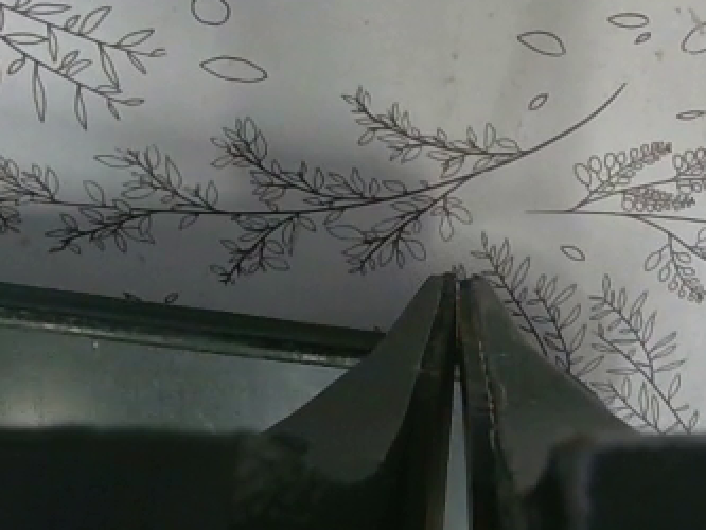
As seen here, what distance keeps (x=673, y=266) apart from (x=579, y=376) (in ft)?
0.107

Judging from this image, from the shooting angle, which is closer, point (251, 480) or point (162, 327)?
point (251, 480)

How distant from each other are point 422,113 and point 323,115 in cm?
1.8

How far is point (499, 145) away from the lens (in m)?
0.155

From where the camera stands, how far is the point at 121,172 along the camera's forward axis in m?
0.161

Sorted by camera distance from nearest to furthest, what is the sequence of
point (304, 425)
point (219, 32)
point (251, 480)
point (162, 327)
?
1. point (251, 480)
2. point (304, 425)
3. point (219, 32)
4. point (162, 327)

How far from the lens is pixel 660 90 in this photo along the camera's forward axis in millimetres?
149

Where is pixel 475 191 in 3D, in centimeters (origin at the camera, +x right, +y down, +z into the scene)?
(2.4, -1.4, 16.0)

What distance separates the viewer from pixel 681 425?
18.8 centimetres

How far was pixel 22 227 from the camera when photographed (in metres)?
0.167

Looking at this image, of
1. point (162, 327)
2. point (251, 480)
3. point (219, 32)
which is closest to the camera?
point (251, 480)

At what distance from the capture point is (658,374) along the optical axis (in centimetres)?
18.1

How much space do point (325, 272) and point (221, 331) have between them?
0.080 feet

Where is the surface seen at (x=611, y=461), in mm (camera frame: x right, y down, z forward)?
(10, 8, 33)

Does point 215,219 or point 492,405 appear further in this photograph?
point 215,219

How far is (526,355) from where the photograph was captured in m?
0.103

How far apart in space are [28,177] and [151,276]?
0.096 ft

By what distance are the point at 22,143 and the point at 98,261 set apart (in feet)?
0.088

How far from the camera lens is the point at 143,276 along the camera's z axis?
0.172 metres

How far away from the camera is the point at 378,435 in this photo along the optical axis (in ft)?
0.262

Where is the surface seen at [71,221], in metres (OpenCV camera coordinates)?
(-0.053, -0.009, 0.166)

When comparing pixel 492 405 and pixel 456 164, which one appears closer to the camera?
pixel 492 405
